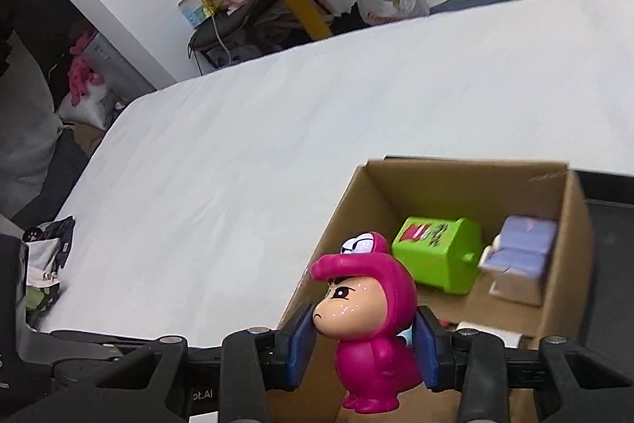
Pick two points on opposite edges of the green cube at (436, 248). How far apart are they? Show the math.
Physical size ≈ 4.7 cm
Edge pixels: (429, 285), (443, 220)
Size in pixels = √((443 − 429)² + (285 − 220)²) = 66 px
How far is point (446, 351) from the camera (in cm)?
9.8
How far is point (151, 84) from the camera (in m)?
1.675
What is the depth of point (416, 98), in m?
0.474
